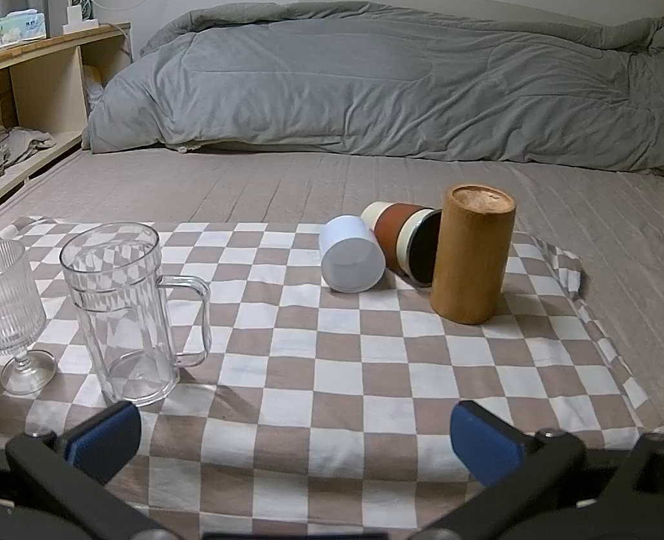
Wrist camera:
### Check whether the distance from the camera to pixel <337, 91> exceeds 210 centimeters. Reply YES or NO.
NO.

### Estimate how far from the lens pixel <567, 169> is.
109.8 centimeters.

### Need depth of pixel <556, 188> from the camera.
Pixel <556, 188> sits about 98.0 centimeters away.

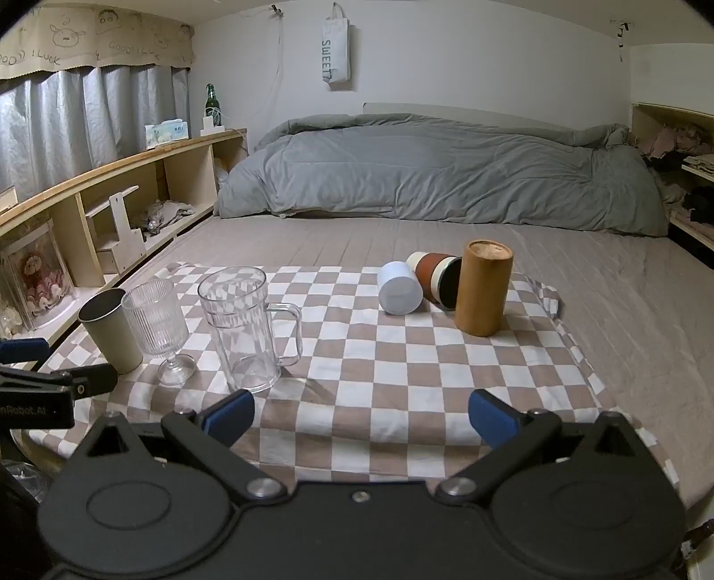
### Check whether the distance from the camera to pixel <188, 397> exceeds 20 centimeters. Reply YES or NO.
YES.

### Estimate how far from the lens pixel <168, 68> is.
100.4 centimeters.

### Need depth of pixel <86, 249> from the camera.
Pixel <86, 249> sits about 57.7 centimeters away.

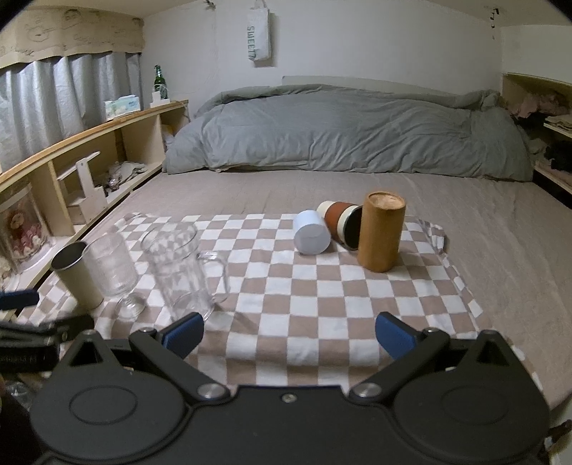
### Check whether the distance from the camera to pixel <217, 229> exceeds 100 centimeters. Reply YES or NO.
NO.

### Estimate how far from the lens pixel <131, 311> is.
36.6 centimeters.

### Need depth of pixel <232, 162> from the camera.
Pixel <232, 162> sits about 106.9 centimeters away.

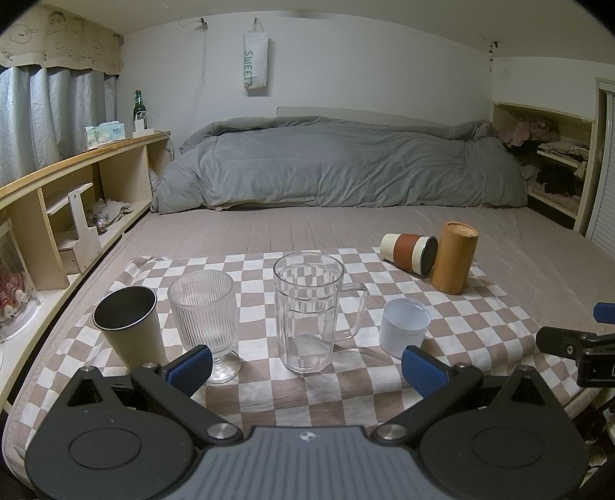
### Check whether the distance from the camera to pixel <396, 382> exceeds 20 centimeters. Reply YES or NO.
YES.

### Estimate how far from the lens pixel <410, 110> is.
135.2 centimeters.

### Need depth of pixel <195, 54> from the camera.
Pixel <195, 54> sits about 102.2 centimeters away.

